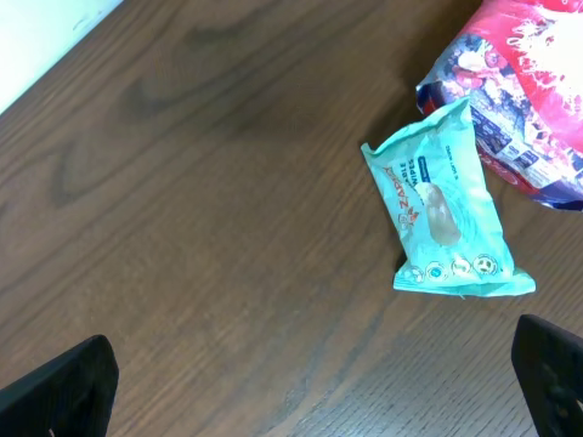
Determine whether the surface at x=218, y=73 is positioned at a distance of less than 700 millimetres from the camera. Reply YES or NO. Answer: YES
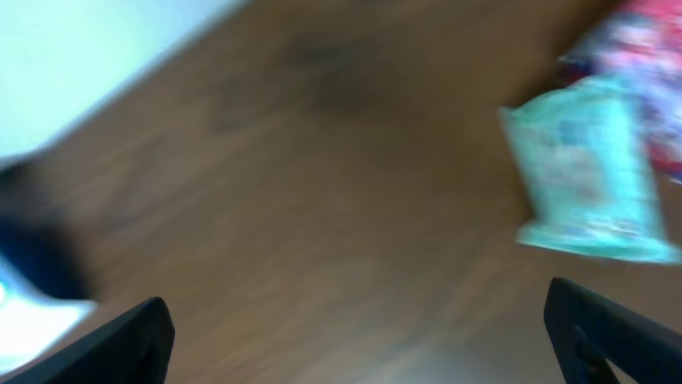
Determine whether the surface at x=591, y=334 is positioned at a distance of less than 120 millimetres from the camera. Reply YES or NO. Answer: YES
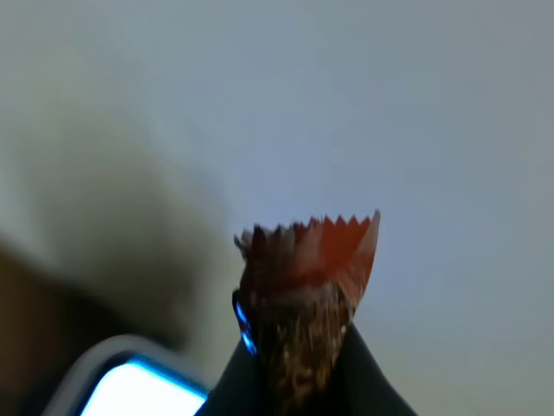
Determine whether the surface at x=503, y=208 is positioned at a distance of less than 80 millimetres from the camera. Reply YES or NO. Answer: NO
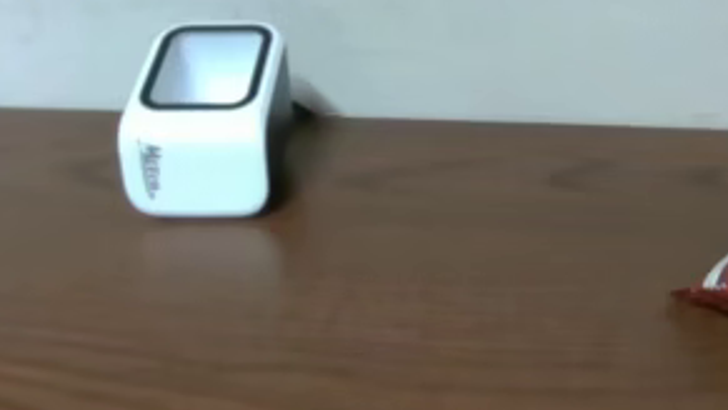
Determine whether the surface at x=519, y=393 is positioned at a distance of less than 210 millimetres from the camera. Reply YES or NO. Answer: NO
